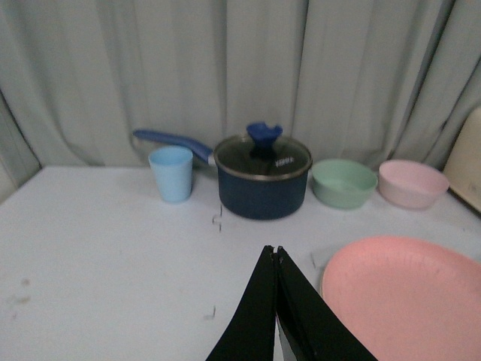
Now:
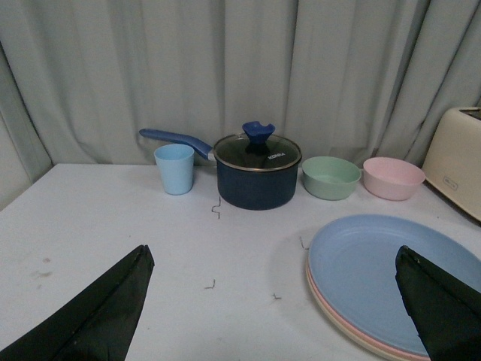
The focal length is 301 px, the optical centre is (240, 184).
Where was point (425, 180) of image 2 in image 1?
[449, 188]
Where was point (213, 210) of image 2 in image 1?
[214, 220]
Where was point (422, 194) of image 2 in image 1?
[444, 202]
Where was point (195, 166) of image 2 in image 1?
[194, 169]
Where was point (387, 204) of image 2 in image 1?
[406, 213]
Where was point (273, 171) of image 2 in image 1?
[280, 180]
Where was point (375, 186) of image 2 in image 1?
[392, 193]
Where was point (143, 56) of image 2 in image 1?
[135, 48]
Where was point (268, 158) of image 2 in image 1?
[275, 163]
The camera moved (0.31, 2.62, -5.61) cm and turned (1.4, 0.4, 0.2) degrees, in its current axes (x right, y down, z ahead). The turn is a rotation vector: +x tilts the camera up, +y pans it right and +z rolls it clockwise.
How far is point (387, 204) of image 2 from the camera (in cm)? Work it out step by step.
In image 1: (406, 213)
Lens distortion: small
With the camera's turn undone = (406, 213) rotated by (-1.4, -0.4, -0.2) degrees = (404, 220)
Disparity in x = 404 − 387 = 17 px
Pixels from centre = 404 − 240 = 164 px
Depth = (focal length × move right − pixels from centre × move ahead) / disparity = (301 × 0.31 − 164 × (-5.61)) / 17 = (93.31 − (-920.04)) / 17 = 1013.35 / 17 = 59.6 cm
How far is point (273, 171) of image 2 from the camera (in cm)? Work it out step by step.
In image 1: (280, 180)
Lens distortion: small
With the camera's turn undone = (280, 180) rotated by (-1.4, -0.4, -0.2) degrees = (278, 187)
Disparity in y = 187 − 171 = 16 px
Pixels from centre = 187 − 184 = 3 px
Depth = (focal length × move down − pixels from centre × move ahead) / disparity = (301 × 2.62 − 3 × (-5.61)) / 16 = (788.62 − (-16.83)) / 16 = 805.45 / 16 = 50.3 cm
